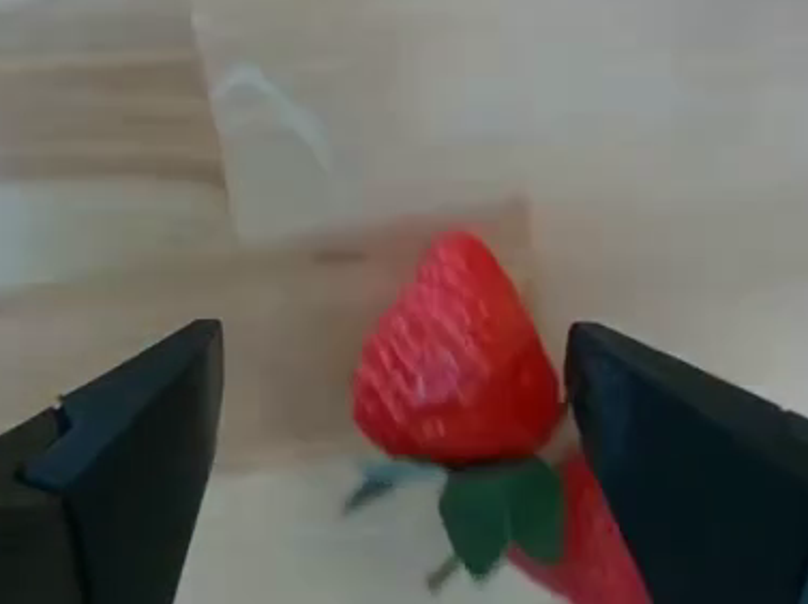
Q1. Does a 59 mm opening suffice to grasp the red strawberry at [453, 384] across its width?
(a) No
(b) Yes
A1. b

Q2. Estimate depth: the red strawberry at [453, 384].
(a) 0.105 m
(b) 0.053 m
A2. a

